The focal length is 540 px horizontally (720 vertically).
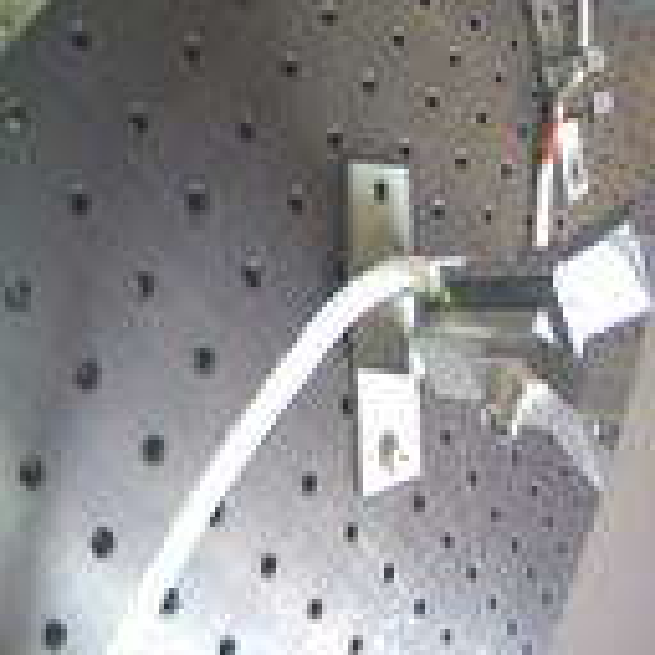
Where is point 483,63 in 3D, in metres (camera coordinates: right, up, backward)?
(0.075, 0.094, -0.237)

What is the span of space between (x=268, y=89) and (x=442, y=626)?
0.173m

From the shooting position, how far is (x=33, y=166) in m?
0.125

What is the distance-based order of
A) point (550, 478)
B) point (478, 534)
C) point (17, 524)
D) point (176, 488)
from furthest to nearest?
1. point (550, 478)
2. point (478, 534)
3. point (176, 488)
4. point (17, 524)

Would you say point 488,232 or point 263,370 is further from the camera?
point 488,232

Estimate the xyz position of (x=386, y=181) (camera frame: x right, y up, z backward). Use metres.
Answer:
(0.022, 0.041, -0.193)

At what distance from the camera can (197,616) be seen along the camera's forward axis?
15.0cm

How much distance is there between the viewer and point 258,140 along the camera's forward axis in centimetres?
16.5

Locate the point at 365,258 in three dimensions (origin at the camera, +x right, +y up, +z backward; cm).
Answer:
(1.4, 1.9, -18.7)

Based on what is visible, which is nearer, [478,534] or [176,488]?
[176,488]

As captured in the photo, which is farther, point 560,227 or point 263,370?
point 560,227

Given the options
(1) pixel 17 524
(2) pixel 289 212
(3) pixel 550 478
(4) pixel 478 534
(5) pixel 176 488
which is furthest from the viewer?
(3) pixel 550 478

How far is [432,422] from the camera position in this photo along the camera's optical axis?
211 millimetres

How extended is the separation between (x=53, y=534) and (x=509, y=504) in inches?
7.75

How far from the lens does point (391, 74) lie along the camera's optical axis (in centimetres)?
20.1

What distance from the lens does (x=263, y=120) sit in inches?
6.55

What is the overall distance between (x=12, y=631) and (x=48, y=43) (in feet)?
0.381

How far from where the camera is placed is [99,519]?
0.133m

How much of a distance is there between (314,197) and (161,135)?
54mm

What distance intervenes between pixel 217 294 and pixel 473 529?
14.0 centimetres

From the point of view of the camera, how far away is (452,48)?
0.225 metres

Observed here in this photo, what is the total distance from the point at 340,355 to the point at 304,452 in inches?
1.10

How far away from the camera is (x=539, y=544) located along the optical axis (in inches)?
10.25
